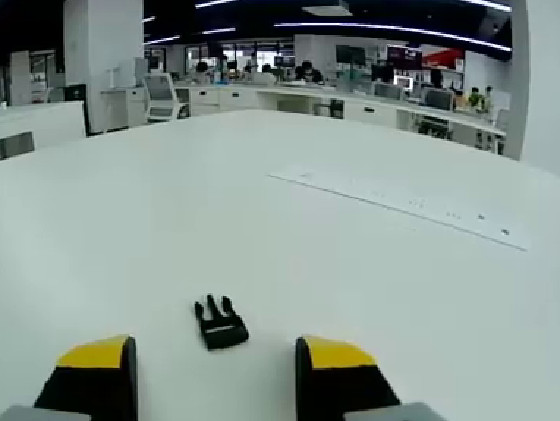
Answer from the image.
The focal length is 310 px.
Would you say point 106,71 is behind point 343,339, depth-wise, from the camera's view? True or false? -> true
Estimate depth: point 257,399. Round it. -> 10 cm
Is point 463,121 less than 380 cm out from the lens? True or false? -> true
